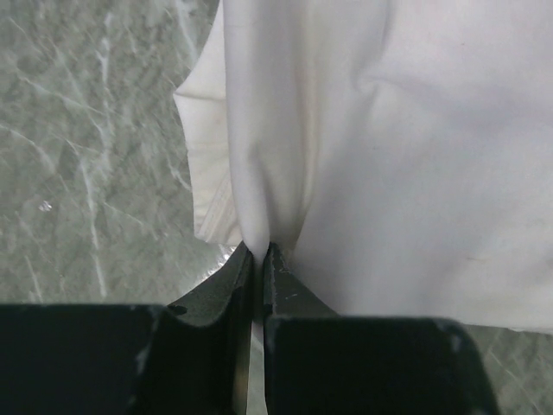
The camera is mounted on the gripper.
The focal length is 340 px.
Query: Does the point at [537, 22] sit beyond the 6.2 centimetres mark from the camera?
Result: Yep
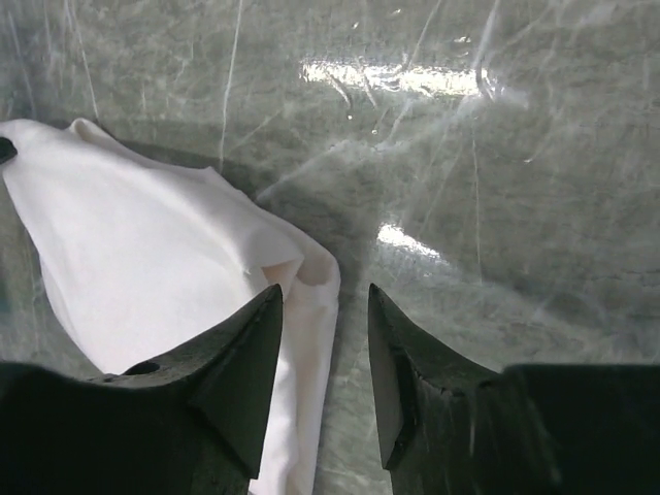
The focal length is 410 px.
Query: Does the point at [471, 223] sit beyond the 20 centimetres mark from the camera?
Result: Nope
